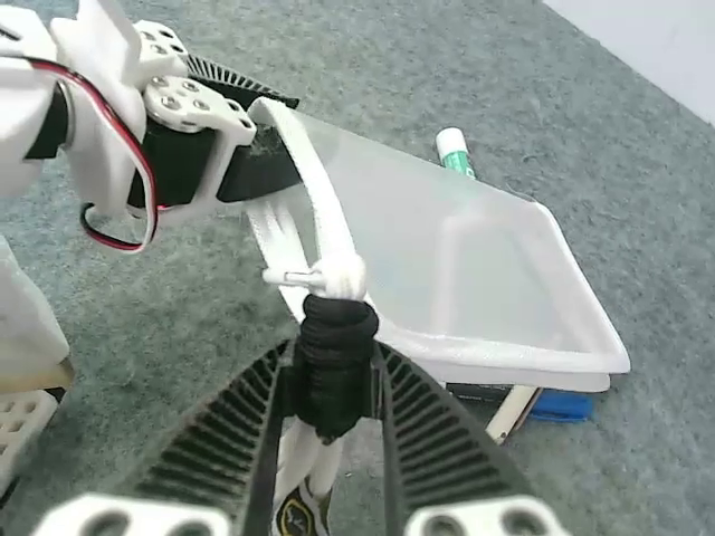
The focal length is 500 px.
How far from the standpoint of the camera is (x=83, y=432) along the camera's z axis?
25.1cm

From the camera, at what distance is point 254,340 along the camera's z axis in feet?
0.945

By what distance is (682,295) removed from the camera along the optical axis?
1.137 feet

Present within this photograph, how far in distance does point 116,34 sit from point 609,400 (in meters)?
0.302

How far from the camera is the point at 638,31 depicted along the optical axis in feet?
1.427

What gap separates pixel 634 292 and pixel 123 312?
1.061 ft

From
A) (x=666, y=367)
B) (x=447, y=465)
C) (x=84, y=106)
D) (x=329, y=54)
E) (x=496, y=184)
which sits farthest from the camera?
(x=329, y=54)

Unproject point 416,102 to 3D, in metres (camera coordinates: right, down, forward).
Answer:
(0.038, -0.136, 0.413)

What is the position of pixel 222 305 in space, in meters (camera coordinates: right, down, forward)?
(-0.086, 0.022, 0.297)

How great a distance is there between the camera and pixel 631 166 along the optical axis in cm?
40.7

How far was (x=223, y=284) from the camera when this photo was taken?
304mm

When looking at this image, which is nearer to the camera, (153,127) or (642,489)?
(153,127)

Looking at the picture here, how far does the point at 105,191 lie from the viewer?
0.547 ft

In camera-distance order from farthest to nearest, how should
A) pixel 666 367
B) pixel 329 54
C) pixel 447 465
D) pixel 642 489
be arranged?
pixel 329 54 → pixel 666 367 → pixel 642 489 → pixel 447 465

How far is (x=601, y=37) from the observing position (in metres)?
0.460

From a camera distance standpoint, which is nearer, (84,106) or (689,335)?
(84,106)

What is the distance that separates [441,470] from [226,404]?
4.3 centimetres

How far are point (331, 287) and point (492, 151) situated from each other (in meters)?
0.306

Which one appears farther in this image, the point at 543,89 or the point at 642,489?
the point at 543,89

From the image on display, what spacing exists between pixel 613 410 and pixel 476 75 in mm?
296

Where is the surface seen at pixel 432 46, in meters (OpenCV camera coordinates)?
(0.057, -0.201, 0.456)

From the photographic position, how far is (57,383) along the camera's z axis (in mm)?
255

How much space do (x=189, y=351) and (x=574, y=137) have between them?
13.31 inches
